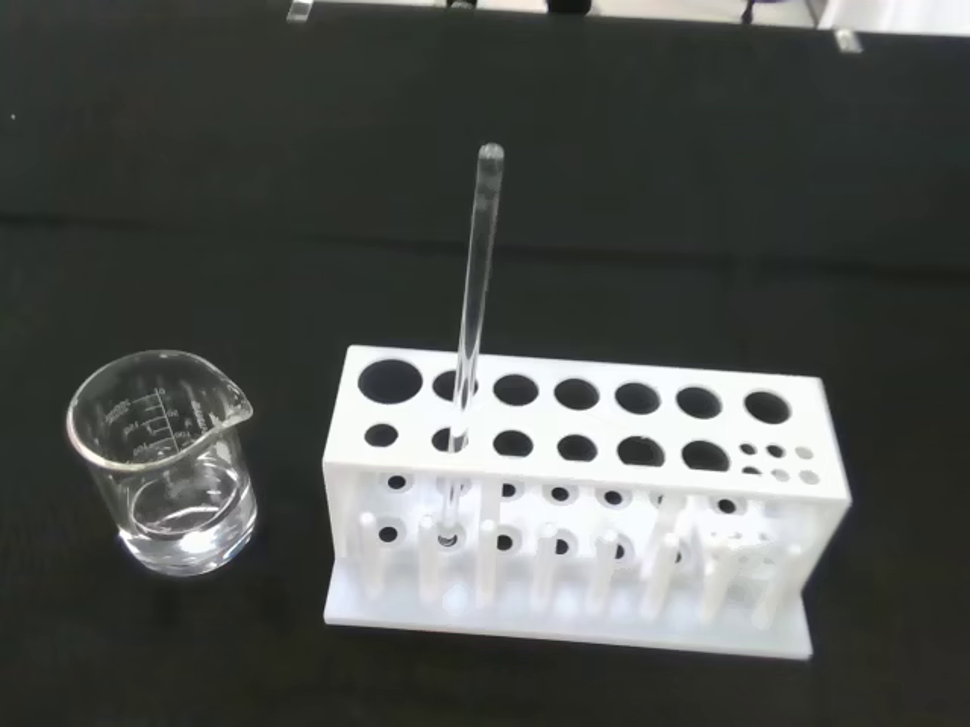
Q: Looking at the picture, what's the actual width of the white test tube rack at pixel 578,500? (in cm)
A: 13.2 centimeters
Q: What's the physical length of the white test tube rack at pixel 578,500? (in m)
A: 0.227 meters
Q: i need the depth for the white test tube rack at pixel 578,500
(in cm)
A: 49.0 centimeters
